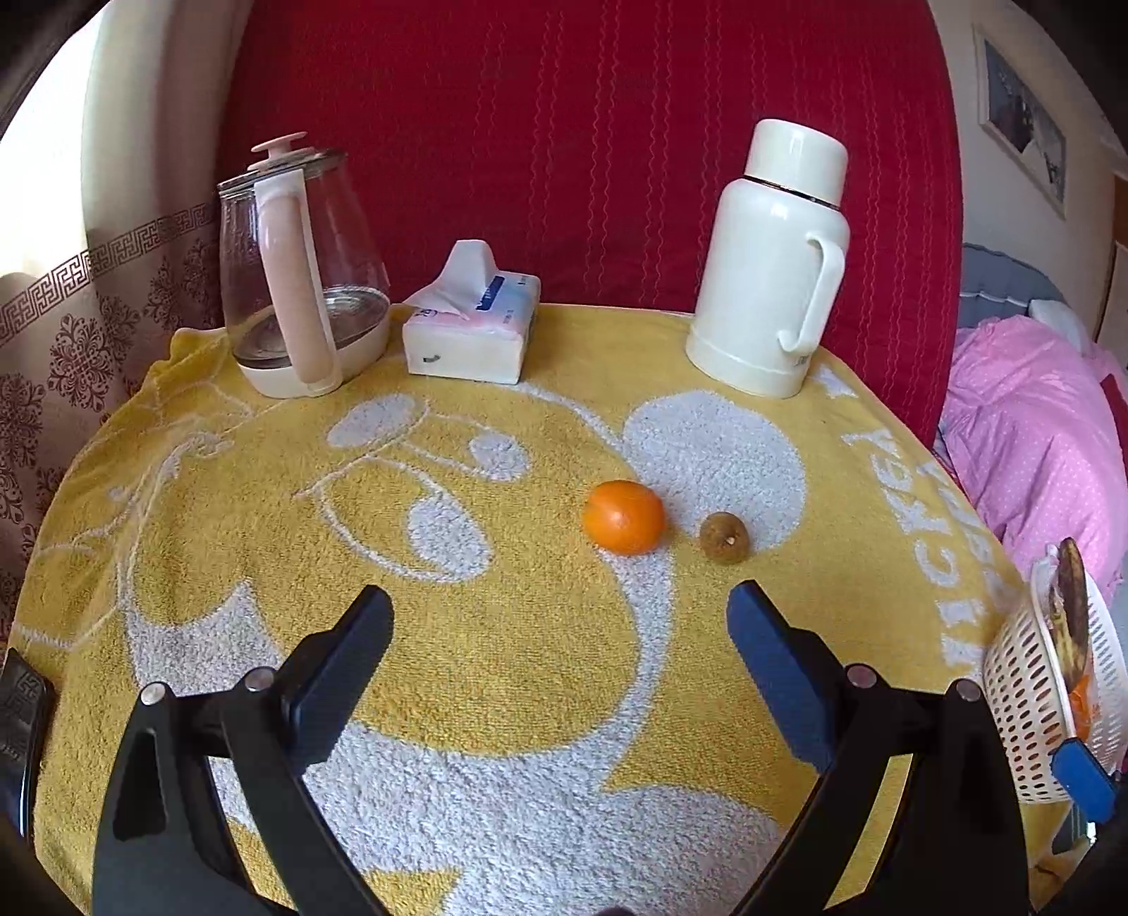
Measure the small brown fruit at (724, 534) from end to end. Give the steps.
Real size ≈ 2.7 cm
Opposite edges: (724, 511), (724, 564)
Apparent size = 564 - 511 = 53 px
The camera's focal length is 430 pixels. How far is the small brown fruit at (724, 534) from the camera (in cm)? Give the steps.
Distance = focal length * real size / apparent size = 430 * 2.7 / 53 = 21.9 cm
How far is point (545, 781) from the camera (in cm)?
13.3
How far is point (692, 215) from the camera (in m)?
0.65
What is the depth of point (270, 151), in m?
0.21
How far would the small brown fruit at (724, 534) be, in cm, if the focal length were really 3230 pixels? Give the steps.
Distance = focal length * real size / apparent size = 3230 * 2.7 / 53 = 164.5 cm
